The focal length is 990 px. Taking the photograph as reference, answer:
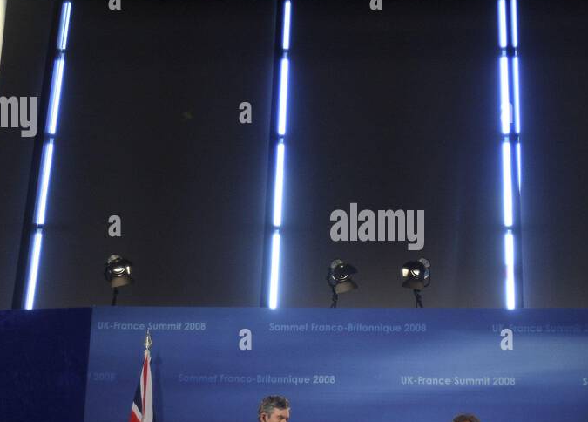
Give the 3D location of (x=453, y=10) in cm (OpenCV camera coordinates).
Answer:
(138, -173, 857)

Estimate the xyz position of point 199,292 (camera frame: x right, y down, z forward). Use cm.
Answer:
(-76, 66, 799)

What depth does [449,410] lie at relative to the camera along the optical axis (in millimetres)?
6602

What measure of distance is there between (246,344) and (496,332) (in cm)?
175

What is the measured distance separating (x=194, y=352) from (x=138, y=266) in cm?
144

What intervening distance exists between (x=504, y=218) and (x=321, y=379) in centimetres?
217

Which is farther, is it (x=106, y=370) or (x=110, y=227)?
(x=110, y=227)

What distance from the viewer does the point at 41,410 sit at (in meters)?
6.96

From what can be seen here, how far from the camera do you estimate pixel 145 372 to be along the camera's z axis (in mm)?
6772

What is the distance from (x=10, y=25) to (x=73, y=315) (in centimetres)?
313

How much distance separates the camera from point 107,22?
8.93 m

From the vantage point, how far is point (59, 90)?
8758mm

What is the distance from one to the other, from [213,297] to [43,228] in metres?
1.58

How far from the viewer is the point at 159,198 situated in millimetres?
8314

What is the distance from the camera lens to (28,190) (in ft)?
27.7

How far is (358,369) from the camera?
678cm

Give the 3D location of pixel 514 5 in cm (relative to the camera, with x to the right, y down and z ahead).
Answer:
(191, -178, 852)

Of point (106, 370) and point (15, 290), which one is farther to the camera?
point (15, 290)

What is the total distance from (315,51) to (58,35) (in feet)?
7.42

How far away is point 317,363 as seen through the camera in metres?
6.83

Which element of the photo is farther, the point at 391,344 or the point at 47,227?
the point at 47,227
